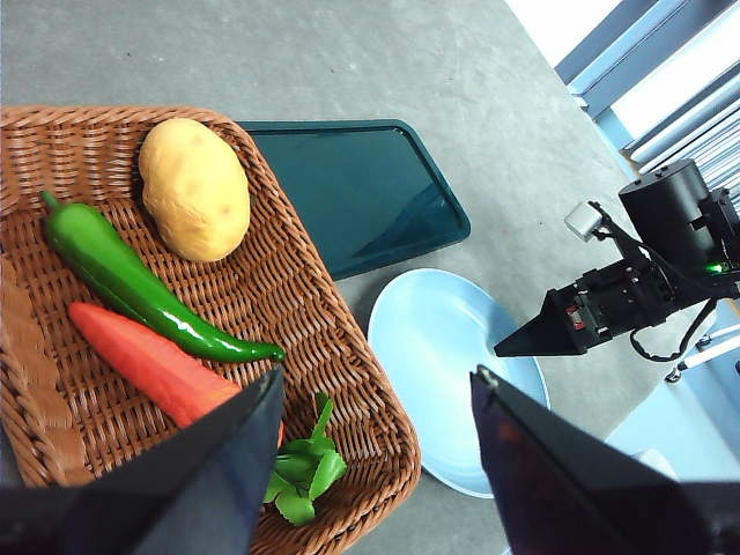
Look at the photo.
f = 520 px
A scan reads the image's pixels row by row starting from the top. Which does it reach first, the carrot @ (180, 386) or the green pepper @ (81, 234)?
the green pepper
Starting from the centre of the picture, which direction leads toward the carrot @ (180, 386), left or right?
left
